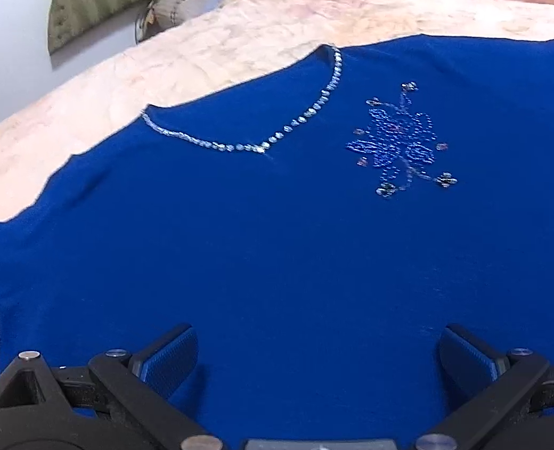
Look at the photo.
From where this photo was taken, how far away is the royal-blue sweater at x=303, y=252? Answer in cm. Tell me briefly.
Answer:
Roughly 20.7 cm.
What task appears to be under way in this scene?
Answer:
Apparently handling or folding a garment
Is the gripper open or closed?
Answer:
The gripper is open.
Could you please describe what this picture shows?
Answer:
A blue garment with a beaded neckline and a beaded floral decoration lies spread out on a pale pink patterned surface, with two dark gripper jaws visible at the bottom of the view.
Which one is more distant from the lens: the pink bedspread at x=431, y=1 or pixel x=355, y=87? Tell me briefly.
Answer:
The farther one is the pink bedspread at x=431, y=1.
Nearer to camera: pixel x=372, y=311, or pixel x=368, y=146? Tell me briefly.
Answer:
Pixel x=372, y=311, I think.
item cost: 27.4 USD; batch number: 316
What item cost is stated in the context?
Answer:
27.4 USD
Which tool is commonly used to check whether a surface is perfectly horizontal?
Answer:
A spirit level
Distance, the pink bedspread at x=431, y=1 to the royal-blue sweater at x=303, y=252? Answer in cm. Tell me briefly.
Answer:
Close to 37.9 cm.
